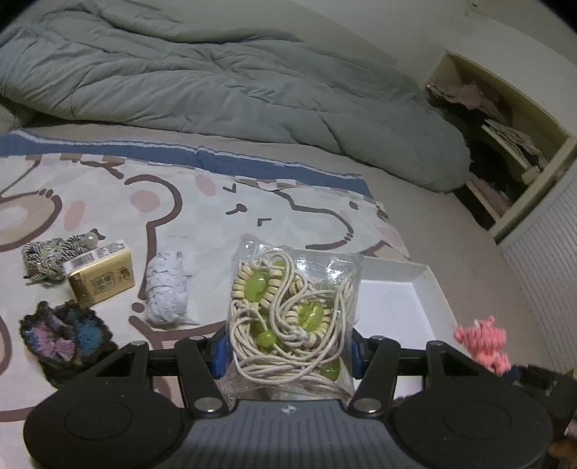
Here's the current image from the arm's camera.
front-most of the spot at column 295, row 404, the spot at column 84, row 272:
spot at column 295, row 404
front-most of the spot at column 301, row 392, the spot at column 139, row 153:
spot at column 301, row 392
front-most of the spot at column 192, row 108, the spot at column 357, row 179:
spot at column 192, row 108
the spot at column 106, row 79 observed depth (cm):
36.9
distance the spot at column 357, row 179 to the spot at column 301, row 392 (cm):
61.2
